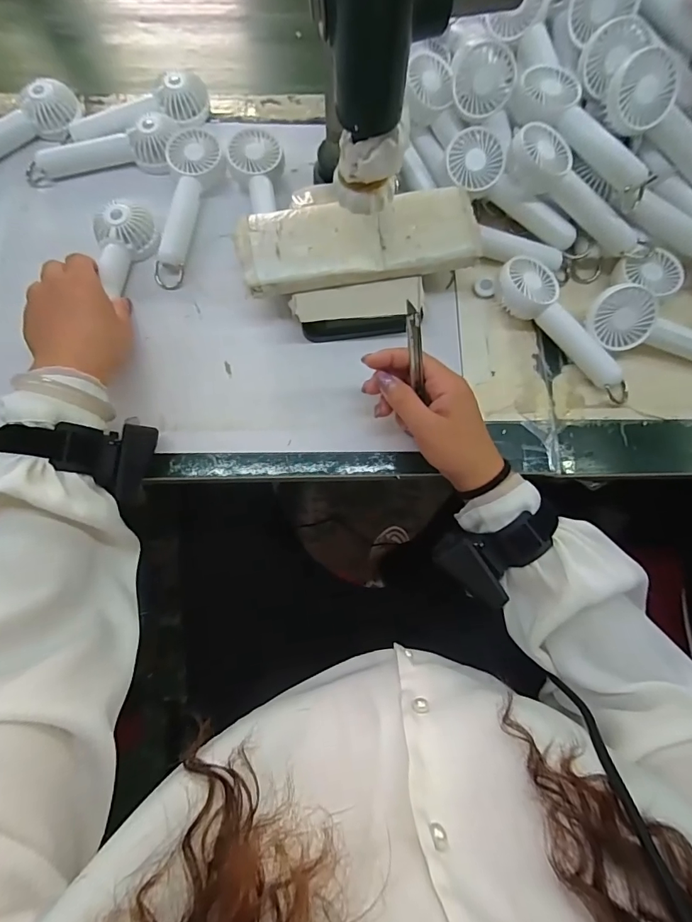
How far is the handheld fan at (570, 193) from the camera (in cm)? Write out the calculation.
Endpoints: (514, 134), (637, 246)
Physical size ≈ 15.7 cm
Apparent size = √((637 − 514)² + (246 − 134)²) = 166 px
Focal length ≈ 440 px
Depth = focal length × physical size ÷ apparent size = 440 × 15.7 ÷ 166 = 41.6 cm
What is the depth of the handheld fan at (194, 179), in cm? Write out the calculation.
Endpoints: (191, 127), (176, 289)
Physical size ≈ 16.4 cm
Apparent size = √((191 − 176)² + (289 − 127)²) = 163 px
Depth = focal length × physical size ÷ apparent size = 440 × 16.4 ÷ 163 = 44.3 cm
